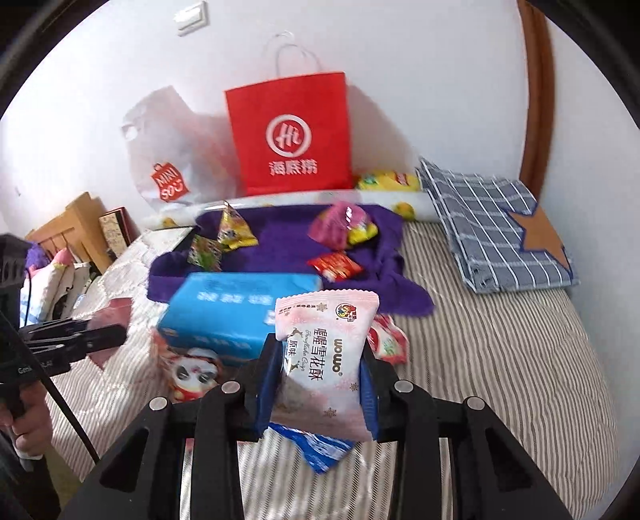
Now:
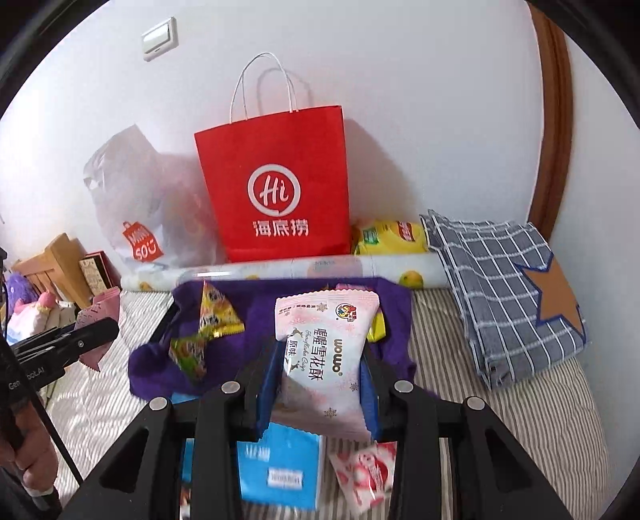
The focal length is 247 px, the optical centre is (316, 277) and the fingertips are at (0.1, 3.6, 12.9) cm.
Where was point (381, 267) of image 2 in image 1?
[377, 198]
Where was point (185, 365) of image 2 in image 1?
[204, 259]
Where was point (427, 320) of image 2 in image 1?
[417, 241]
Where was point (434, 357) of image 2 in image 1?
[422, 265]
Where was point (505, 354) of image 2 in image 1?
[487, 263]
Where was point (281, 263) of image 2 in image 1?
[292, 194]
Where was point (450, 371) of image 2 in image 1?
[437, 277]
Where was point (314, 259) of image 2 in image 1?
[320, 192]
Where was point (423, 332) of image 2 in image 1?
[412, 248]
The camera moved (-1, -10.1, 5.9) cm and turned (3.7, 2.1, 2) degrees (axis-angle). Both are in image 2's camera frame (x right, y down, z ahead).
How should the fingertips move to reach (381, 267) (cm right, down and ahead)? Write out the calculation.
In image 1: (377, 198)
Lens distortion: too large to triangulate
Depth ≈ 36.6 cm
Right of the camera ≈ 9.9 cm
Down from the camera ≈ -1.5 cm
Offset = (right, down, depth) − fingertips = (9.9, -1.5, 36.6) − (0.1, 3.6, 12.9) = (9.8, -5.1, 23.7) cm
Is that point where the fingertips would close? no
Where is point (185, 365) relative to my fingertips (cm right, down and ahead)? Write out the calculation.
In image 1: (204, 259)
Lens distortion: too large to triangulate
Depth ≈ 24.6 cm
Right of the camera ≈ -15.3 cm
Down from the camera ≈ 10.3 cm
Offset = (right, down, depth) − fingertips = (-15.3, 10.3, 24.6) − (0.1, 3.6, 12.9) = (-15.4, 6.7, 11.7) cm
Is that point where the fingertips would close? no
